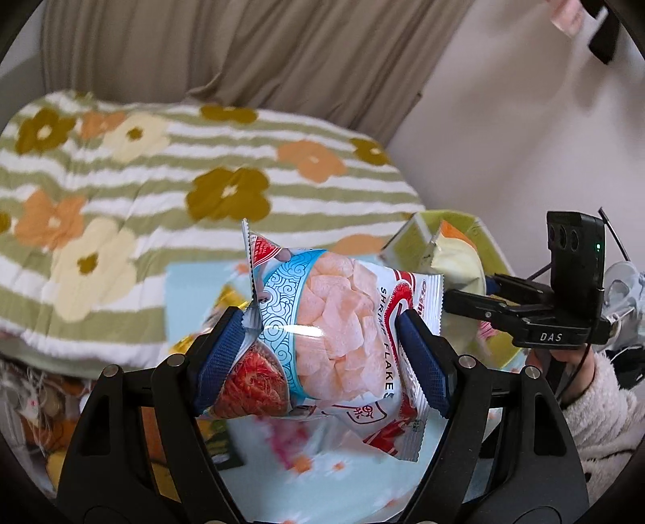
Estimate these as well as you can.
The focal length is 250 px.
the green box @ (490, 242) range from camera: 493 millimeters
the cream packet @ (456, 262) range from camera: 167 millimeters
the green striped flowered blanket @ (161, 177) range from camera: 611 millimeters
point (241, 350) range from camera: 93 millimeters
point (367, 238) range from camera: 781 millimeters
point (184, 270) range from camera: 327 millimeters
